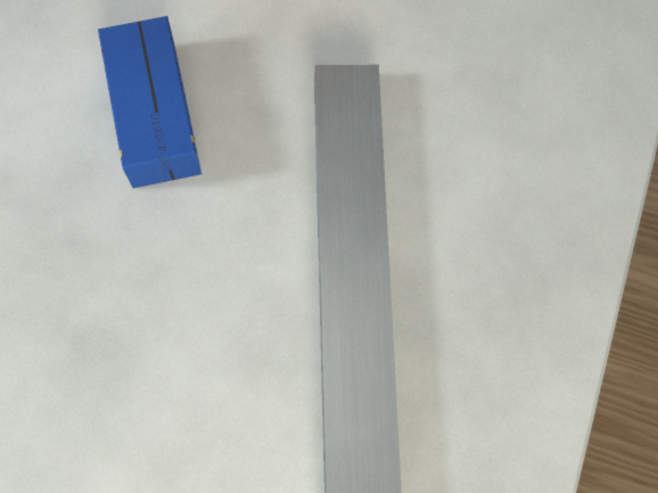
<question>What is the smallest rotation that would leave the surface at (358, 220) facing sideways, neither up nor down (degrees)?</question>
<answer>90</answer>
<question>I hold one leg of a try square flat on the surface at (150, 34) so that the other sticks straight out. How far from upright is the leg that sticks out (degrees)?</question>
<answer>0</answer>
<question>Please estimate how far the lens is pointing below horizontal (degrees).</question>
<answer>72</answer>
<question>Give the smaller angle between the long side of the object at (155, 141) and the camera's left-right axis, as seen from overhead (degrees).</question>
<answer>76</answer>
